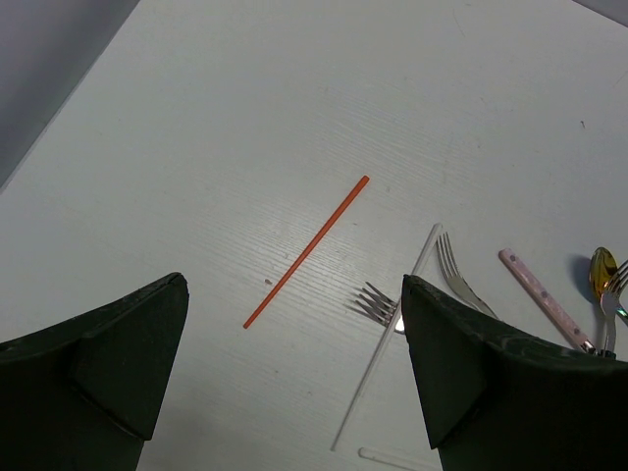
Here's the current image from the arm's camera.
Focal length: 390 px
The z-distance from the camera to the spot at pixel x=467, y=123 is 420 mm.
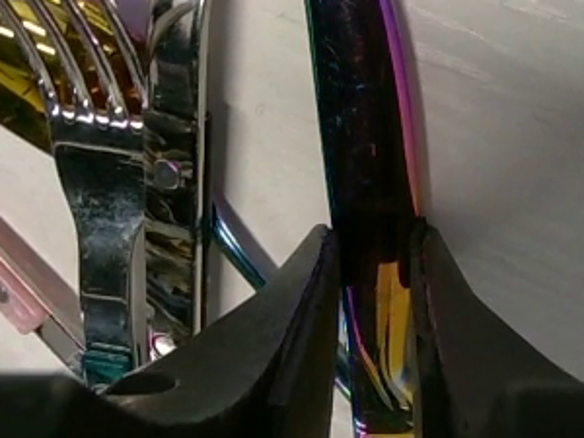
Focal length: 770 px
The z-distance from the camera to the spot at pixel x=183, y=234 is 162 mm.
